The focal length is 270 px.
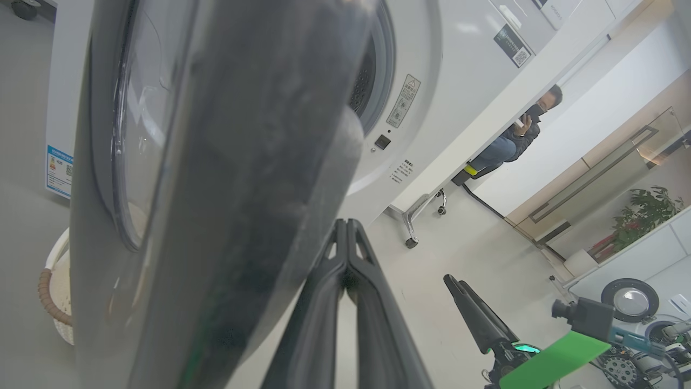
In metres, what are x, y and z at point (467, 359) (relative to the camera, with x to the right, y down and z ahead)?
(0.441, 0.608, 0.937)

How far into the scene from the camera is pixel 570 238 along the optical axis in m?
3.064

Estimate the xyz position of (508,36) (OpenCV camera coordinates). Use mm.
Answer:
(223, -207, 351)

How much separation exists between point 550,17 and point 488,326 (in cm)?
39.7

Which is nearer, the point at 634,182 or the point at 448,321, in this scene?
the point at 448,321

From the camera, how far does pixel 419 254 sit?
1285 mm

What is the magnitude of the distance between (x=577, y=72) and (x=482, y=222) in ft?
5.704

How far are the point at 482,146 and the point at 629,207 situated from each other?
3053 millimetres

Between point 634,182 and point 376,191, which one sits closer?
point 376,191

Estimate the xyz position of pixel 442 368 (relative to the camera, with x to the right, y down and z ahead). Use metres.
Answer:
(0.311, 0.565, 0.830)

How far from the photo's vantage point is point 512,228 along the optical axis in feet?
10.537

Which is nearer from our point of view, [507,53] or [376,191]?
[507,53]

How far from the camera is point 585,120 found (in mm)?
2502

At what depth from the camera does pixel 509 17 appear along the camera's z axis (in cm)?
33.9

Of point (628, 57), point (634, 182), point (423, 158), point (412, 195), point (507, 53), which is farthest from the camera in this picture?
point (634, 182)

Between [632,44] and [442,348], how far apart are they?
3.108 m

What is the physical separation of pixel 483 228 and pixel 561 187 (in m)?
1.126

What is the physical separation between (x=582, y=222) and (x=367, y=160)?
3631 mm

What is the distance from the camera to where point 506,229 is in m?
3.010

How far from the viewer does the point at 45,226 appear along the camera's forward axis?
0.454m

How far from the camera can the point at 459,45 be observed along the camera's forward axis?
35.7cm

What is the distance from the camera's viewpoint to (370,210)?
0.514 m

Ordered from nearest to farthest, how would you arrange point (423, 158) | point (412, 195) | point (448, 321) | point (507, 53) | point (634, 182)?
point (507, 53)
point (423, 158)
point (448, 321)
point (412, 195)
point (634, 182)
